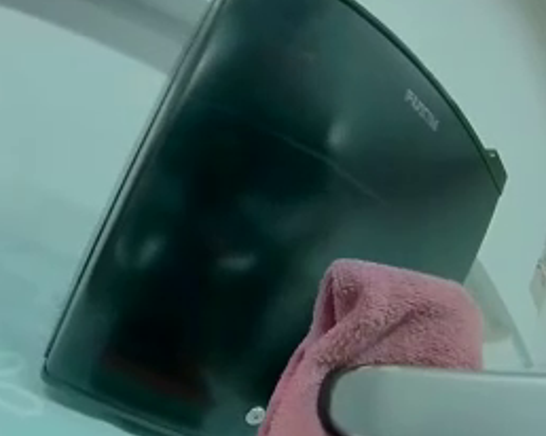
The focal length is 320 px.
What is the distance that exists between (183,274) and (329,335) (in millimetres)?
169

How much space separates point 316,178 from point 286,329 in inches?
5.21

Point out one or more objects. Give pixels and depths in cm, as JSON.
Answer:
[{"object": "cloth", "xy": [390, 320], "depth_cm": 10.4}]

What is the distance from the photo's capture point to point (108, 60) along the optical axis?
748 mm

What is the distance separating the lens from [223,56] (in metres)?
0.254

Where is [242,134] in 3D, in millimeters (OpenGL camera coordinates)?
(-21, 65, -262)

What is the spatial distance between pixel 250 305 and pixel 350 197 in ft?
0.422

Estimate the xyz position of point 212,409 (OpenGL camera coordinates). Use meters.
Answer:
(-0.044, -0.179, -0.270)

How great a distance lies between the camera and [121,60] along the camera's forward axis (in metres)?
0.764

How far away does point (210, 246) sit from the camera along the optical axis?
25.7 centimetres

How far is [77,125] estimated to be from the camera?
0.714 m

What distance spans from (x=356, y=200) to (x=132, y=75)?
2.345 feet

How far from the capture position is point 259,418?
0.951 feet

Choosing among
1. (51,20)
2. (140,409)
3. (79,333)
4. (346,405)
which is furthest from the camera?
(51,20)

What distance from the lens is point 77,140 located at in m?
0.715

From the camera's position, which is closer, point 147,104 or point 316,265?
point 316,265

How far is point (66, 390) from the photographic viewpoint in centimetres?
21.0

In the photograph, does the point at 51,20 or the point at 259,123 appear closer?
the point at 259,123
